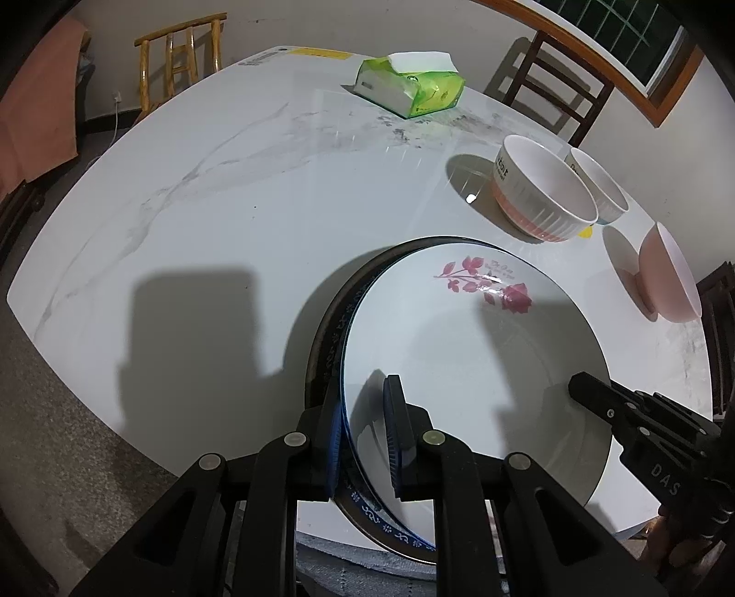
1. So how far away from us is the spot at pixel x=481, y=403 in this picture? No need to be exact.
About 14 cm.
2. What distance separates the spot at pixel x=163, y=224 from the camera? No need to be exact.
About 17 cm.
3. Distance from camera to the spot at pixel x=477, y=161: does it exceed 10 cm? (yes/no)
Yes.
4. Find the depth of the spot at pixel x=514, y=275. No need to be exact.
About 16 cm.
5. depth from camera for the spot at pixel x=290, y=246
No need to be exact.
About 18 cm.
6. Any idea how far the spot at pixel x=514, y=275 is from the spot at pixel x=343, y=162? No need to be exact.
About 17 cm.
